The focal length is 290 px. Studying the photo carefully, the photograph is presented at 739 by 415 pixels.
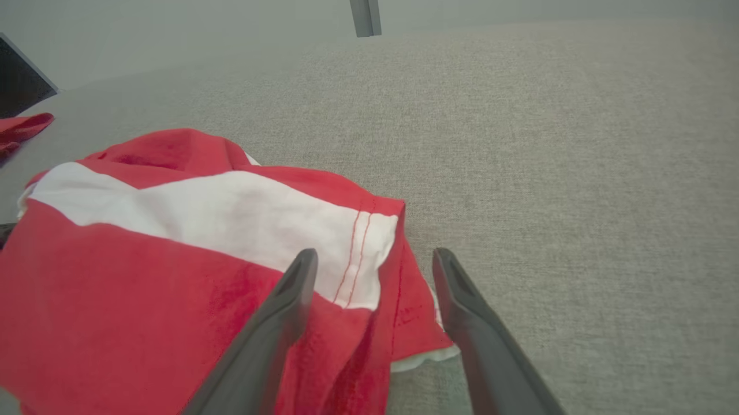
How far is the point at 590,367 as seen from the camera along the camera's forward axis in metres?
0.106

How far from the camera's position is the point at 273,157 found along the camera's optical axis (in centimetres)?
20.0

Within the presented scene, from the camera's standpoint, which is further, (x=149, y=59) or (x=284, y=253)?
(x=149, y=59)

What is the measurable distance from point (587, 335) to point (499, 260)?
44 millimetres

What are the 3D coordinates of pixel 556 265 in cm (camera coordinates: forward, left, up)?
(12.8, -8.6, -1.6)

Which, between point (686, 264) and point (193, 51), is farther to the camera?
point (193, 51)

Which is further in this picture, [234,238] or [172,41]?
[172,41]

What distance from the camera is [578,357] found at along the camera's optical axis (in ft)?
0.356

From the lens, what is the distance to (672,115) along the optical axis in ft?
0.554

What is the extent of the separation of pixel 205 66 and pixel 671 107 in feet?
1.493

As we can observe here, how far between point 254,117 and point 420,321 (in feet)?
0.703

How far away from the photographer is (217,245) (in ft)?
0.395

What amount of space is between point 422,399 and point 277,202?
9.9 cm

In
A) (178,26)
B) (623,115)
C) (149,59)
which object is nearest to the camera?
(623,115)

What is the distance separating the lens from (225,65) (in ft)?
1.102

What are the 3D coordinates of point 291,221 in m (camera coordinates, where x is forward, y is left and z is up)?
(0.116, 0.031, 0.004)

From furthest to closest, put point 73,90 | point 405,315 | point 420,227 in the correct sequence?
1. point 73,90
2. point 420,227
3. point 405,315

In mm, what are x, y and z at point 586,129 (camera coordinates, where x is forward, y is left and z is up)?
(171, -134, 62)

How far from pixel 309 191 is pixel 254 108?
6.56 inches

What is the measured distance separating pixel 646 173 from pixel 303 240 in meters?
0.181

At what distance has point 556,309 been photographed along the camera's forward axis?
0.119 meters

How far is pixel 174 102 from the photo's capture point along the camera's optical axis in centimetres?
28.8

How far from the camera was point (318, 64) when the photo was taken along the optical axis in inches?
11.28
